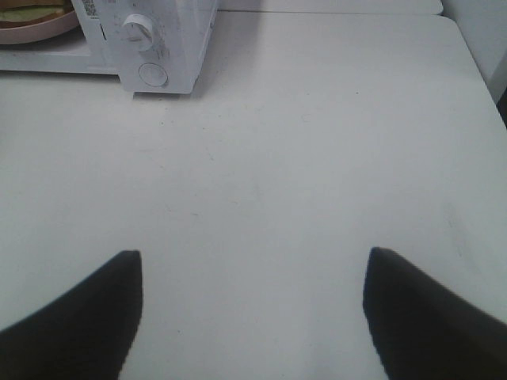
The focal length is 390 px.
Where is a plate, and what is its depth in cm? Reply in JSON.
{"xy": [36, 30], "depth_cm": 51.7}
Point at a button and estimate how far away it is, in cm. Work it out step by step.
Pixel: (152, 74)
Opposite edges: (139, 74), (166, 74)
Span in pixels = 166 − 139 = 27 px
Physical span ≈ 3.6 cm
Depth = focal length × physical span / span in pixels = 390 × 3.6 / 27 = 52.0 cm
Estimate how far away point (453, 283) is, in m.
0.372
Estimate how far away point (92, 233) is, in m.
0.412
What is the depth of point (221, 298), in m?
0.364
